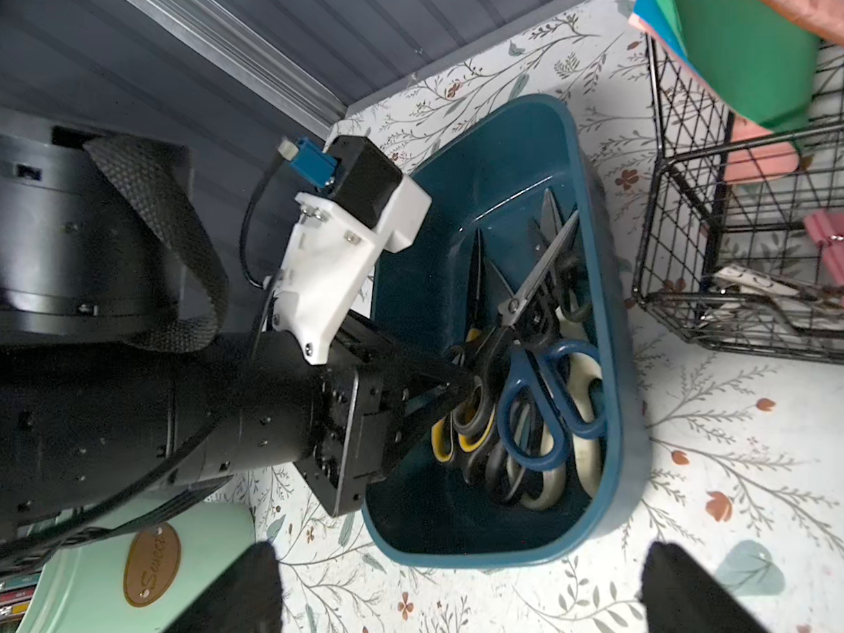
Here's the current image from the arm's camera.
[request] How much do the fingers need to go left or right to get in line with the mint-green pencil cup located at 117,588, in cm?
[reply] Roughly 27.1 centimetres left.
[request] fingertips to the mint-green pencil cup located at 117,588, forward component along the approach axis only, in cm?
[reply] Something like 16.3 centimetres.
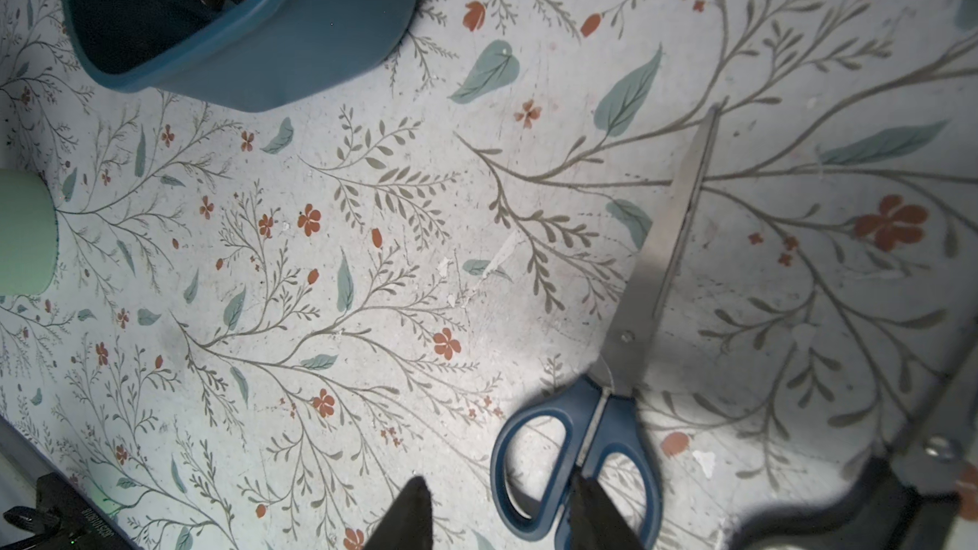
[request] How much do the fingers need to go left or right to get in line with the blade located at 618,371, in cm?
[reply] Roughly 4.1 centimetres right.
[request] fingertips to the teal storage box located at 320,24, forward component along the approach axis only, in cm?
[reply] Something like 10.2 centimetres.
